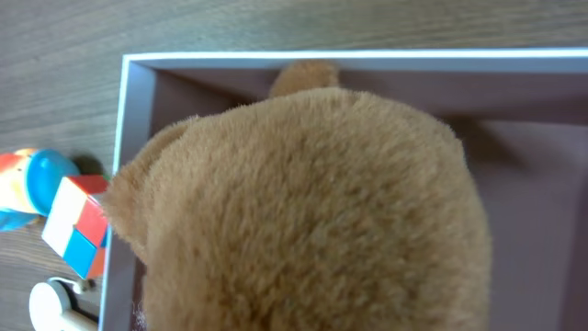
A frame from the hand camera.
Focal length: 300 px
Prompt: Vertical offset of the brown plush @ [292, 206] w.r.t. gripper axis, gripper frame.
1: up: 42 millimetres 2: down: 42 millimetres
Response: 1

Prompt: left or right of the gripper, the colourful puzzle cube @ [76, 226]?
1: right 2: left
Response: 2

Prompt: How far does the TCP still need to travel forward to reach the level of the colourful puzzle cube @ [76, 226]?
1: 129 millimetres 2: 79 millimetres 3: 209 millimetres 4: 49 millimetres
Response: 2

